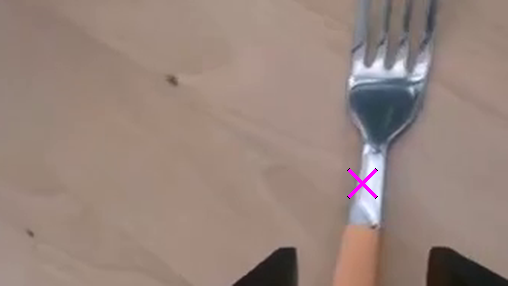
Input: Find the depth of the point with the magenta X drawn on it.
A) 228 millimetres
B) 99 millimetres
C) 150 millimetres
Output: C)
